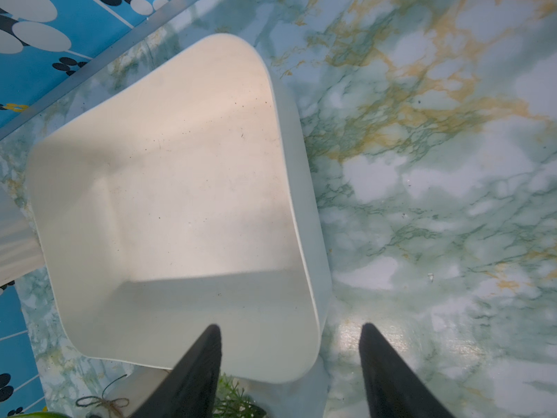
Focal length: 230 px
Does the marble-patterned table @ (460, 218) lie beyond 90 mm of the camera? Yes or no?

yes

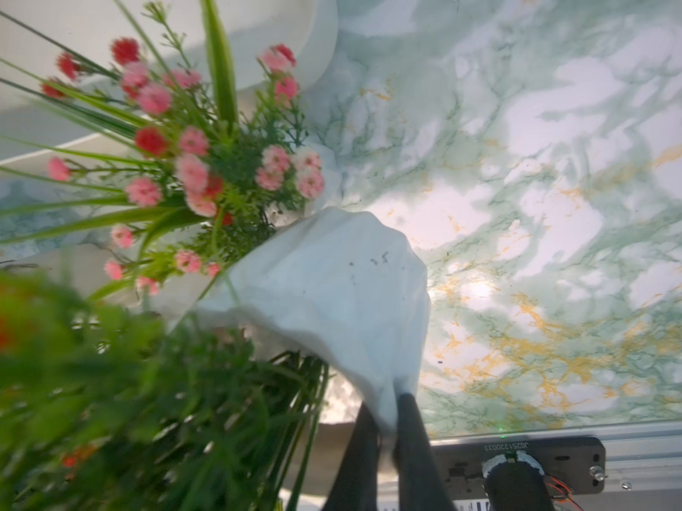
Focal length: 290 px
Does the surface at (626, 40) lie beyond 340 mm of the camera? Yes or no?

no

